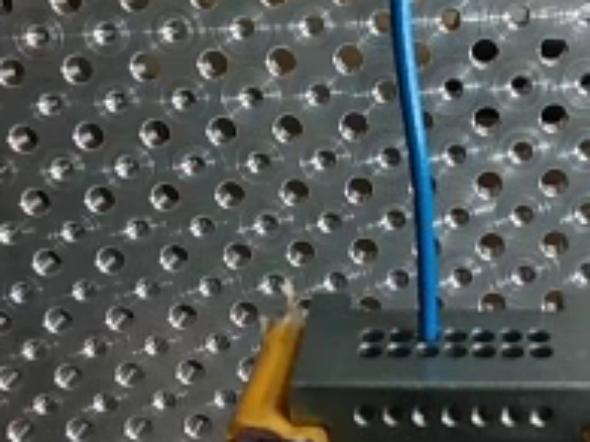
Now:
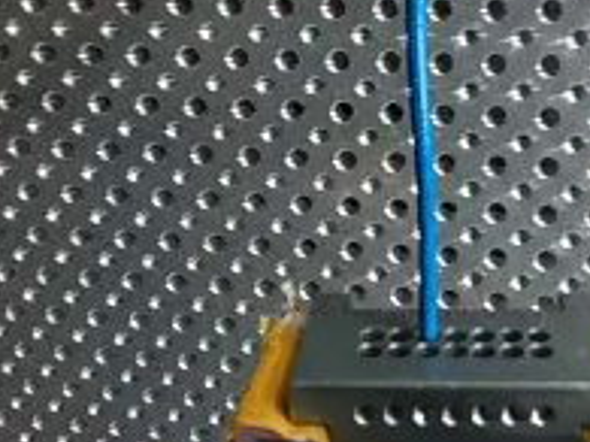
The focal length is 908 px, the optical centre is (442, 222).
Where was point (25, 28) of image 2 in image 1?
out of view
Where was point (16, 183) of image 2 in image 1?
out of view
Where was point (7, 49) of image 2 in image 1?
out of view
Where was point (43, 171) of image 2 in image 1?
out of view
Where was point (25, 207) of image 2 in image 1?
out of view
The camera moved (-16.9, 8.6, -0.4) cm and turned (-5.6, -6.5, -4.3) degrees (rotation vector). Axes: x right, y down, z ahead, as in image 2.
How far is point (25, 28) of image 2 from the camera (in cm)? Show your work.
Same point in image 1: out of view, so can't triangulate
Depth ≈ 36.1 cm
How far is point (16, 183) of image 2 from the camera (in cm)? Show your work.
Same point in image 1: out of view, so can't triangulate
Depth ≈ 39.0 cm
